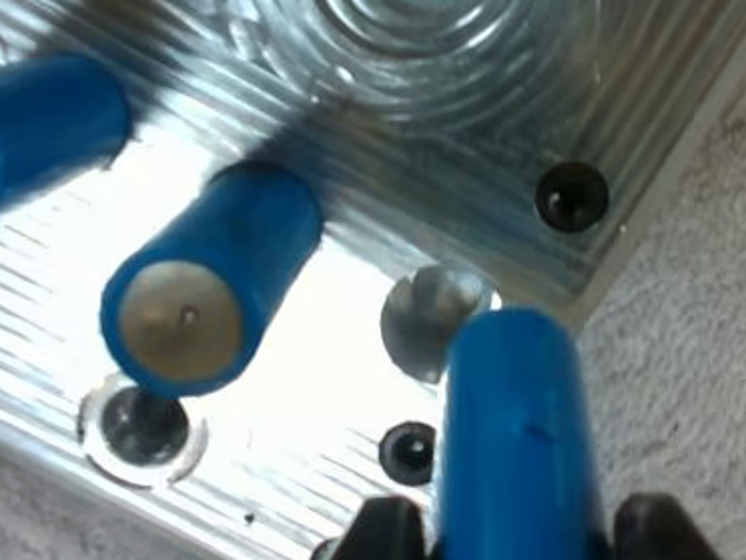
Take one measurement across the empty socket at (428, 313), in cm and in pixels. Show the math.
True size: about 1.7 cm
Edge pixels: (396, 363), (457, 269)
Apparent size = sqrt((457 - 396)^2 + (363 - 269)^2) = 112 px
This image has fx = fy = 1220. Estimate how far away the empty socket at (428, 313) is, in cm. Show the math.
Distance from the camera = focal length * true size / apparent size = 1220 * 1.7 / 112 = 18.5 cm
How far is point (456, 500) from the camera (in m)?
0.11
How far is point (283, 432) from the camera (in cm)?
18.4
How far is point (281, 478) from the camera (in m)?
0.19
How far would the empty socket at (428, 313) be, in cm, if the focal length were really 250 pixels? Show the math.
Distance from the camera = focal length * true size / apparent size = 250 * 1.7 / 112 = 3.8 cm
